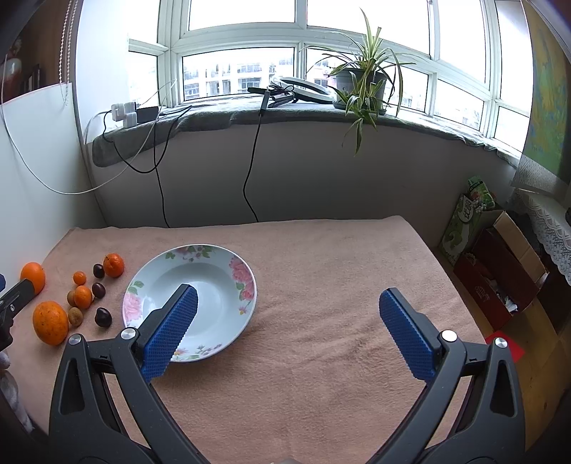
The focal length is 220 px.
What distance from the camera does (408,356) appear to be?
0.220 ft

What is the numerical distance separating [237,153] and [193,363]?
0.409m

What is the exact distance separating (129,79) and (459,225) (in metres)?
1.336

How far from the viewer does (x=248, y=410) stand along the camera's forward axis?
15.1 cm

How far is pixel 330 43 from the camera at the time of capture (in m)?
0.860

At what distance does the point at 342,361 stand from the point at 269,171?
406mm

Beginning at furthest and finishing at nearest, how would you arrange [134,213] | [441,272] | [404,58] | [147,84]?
[404,58] > [147,84] > [134,213] > [441,272]

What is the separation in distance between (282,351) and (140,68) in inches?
46.10

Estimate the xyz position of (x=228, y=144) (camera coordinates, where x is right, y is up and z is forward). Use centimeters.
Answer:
(-12.7, 17.7, 44.5)

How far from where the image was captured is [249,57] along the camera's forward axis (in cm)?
93.1

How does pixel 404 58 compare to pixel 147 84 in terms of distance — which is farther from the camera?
pixel 404 58

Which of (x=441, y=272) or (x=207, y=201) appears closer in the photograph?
(x=441, y=272)

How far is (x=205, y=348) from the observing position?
0.621ft

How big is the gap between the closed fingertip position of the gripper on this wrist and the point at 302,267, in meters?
0.192

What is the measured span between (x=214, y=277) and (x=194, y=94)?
118.1 cm

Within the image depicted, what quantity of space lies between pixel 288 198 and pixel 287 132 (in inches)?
6.29

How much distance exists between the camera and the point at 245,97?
1.008 meters

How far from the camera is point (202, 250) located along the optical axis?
303 mm

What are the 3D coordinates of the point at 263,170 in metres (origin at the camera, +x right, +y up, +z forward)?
(-0.053, 0.124, 0.483)

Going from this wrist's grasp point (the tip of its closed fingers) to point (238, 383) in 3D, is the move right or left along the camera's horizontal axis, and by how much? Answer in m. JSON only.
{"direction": "left", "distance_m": 0.050}

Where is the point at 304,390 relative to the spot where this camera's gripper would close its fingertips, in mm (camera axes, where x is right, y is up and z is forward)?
(17, -126, 42)

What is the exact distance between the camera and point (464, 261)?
574mm

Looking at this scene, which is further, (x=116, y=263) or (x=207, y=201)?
(x=207, y=201)

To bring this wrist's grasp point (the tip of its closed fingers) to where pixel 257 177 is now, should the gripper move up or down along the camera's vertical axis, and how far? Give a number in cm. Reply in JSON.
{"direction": "up", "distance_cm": 14.6}

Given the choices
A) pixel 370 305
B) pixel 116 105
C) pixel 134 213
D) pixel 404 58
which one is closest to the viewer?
pixel 370 305

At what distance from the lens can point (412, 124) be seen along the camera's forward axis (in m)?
0.447

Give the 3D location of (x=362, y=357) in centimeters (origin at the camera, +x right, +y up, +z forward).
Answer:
(8.2, -14.5, 19.8)
